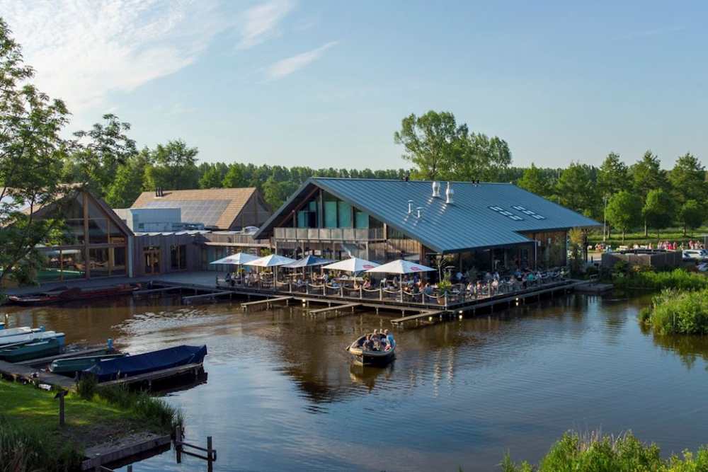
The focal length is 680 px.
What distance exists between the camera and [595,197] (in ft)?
225

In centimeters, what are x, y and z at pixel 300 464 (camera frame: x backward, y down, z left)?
(-1416, 476, 111)

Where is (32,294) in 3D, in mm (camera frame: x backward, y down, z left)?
(-37938, 3280, 17919)

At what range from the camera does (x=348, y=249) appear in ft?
124

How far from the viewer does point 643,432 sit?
606 inches

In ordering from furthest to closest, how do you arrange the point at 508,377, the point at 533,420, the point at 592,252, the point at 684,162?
the point at 684,162 → the point at 592,252 → the point at 508,377 → the point at 533,420

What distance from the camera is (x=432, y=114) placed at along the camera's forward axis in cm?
7144

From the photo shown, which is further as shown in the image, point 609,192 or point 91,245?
point 609,192

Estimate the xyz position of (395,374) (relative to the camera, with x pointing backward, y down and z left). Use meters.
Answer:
(-20.94, 4.27, -1.28)

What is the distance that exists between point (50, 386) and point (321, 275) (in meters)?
19.5

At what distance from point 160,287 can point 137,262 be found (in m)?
4.60

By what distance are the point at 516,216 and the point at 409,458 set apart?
101ft

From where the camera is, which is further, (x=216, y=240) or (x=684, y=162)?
(x=684, y=162)

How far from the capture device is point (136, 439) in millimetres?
14969

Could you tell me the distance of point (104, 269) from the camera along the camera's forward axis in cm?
4403

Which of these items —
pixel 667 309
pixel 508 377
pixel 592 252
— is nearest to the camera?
pixel 508 377

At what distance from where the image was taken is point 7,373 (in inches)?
819

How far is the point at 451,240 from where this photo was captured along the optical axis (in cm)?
3472

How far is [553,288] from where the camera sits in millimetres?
35812

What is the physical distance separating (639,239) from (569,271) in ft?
96.4

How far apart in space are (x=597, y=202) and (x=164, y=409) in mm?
60263

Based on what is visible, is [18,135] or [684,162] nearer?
[18,135]

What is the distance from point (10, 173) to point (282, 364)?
10.1 meters
